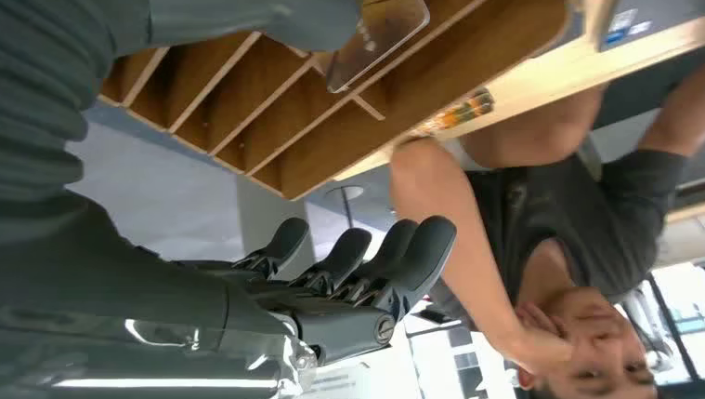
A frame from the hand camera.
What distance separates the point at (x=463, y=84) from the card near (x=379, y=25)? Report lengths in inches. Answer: 2.0 in
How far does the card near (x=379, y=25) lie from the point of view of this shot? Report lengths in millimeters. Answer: 157 mm
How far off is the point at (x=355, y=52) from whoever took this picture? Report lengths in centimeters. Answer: 16.7 cm
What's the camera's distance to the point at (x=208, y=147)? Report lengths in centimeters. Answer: 25.4 cm
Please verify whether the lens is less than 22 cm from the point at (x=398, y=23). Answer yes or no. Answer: yes
